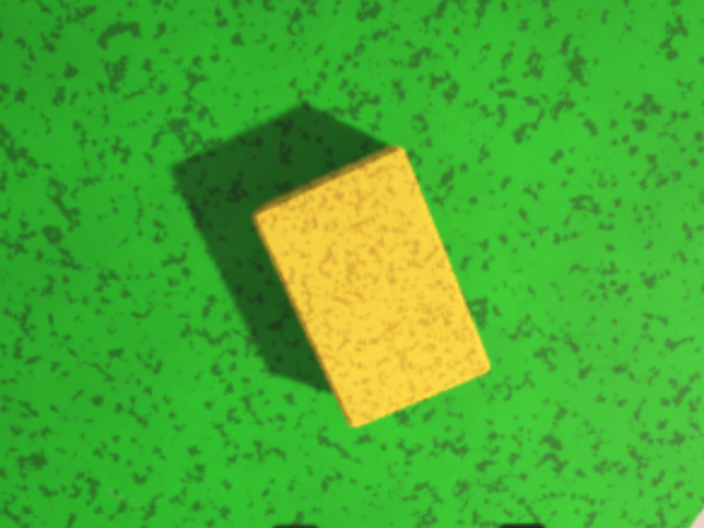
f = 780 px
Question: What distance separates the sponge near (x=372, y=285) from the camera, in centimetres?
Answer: Close to 32.1 centimetres.

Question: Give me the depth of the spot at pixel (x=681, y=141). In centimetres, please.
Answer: The camera is 35.6 centimetres from the spot at pixel (x=681, y=141).

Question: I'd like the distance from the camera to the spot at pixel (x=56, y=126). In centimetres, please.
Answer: I'd estimate 34.5 centimetres.

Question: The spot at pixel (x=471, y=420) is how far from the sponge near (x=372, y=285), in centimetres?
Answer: It comes to 9.7 centimetres.

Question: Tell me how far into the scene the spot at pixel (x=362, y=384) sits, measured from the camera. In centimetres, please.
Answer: 32.7 centimetres from the camera.

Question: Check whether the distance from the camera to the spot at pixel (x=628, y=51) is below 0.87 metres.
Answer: yes

